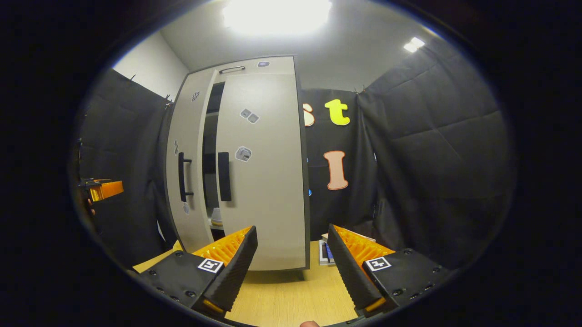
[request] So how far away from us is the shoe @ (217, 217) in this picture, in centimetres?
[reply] 42.0 cm
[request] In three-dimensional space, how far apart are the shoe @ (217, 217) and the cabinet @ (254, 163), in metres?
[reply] 0.266 m
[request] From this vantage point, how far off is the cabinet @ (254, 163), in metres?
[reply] 0.359 m
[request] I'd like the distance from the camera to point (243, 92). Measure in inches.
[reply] 14.4 in
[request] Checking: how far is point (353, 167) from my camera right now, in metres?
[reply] 1.010 m
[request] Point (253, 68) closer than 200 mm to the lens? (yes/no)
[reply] no
